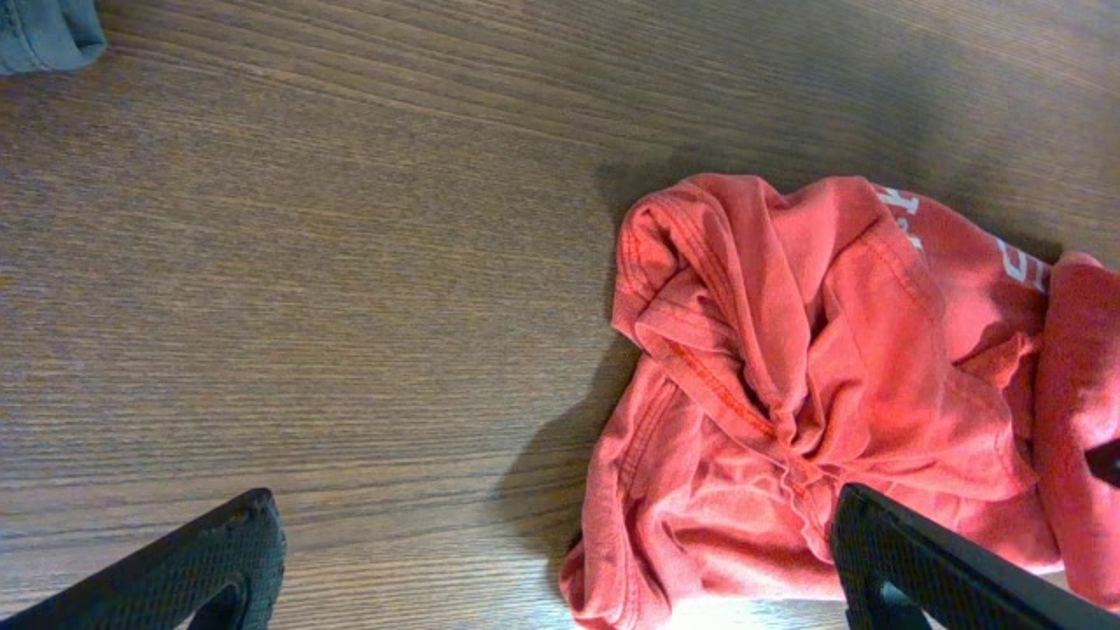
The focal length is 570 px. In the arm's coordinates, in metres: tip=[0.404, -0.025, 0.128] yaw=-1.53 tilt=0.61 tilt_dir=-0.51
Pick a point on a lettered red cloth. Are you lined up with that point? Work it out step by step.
Lettered red cloth: pixel (877, 352)
Going straight down, the gripper lands at: (436, 418)
Offset right in the picture ~ 0.215 m
Offset up in the picture ~ 0.028 m
Picture right, in the arm's axes = (cos(yaw), sin(yaw)) = (cos(-1.53), sin(-1.53)) = (0.041, -0.999)
Picture up, in the arm's axes = (-sin(yaw), cos(yaw)) = (0.999, 0.041)
Move = offset right * picture right + offset up * picture up = 0.215 * (0.041, -0.999) + 0.028 * (0.999, 0.041) = (0.037, -0.214) m
New position = tip + move = (0.404, -0.025) + (0.037, -0.214) = (0.441, -0.239) m
Length of the move = sqrt(0.037**2 + (-0.214)**2) = 0.217 m
Lined up (within 0.02 m)? 0.217 >= 0.02, so no
